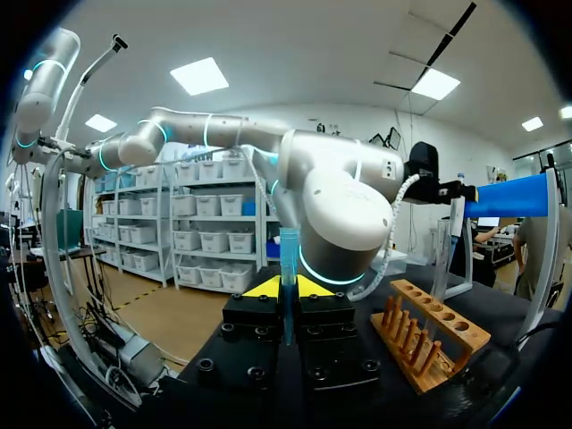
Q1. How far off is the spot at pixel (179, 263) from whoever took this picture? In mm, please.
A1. 2100 mm

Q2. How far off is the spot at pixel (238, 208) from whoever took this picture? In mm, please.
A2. 2025 mm

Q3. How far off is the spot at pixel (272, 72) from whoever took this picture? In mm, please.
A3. 1813 mm

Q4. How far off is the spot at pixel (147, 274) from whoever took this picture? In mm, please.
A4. 2039 mm

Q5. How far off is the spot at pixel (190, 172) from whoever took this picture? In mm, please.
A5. 2050 mm

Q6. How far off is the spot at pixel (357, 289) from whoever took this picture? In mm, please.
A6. 418 mm

